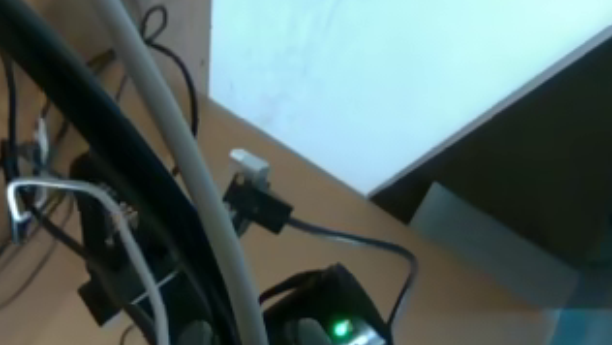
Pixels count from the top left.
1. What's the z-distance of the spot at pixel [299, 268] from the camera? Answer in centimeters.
114.7 cm
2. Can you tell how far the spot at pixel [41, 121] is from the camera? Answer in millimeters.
533 mm
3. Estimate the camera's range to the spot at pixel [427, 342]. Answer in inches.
45.6 in
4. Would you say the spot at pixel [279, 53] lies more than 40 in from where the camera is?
No
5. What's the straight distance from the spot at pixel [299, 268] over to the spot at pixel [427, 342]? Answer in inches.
10.2 in
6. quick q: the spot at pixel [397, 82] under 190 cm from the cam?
Yes
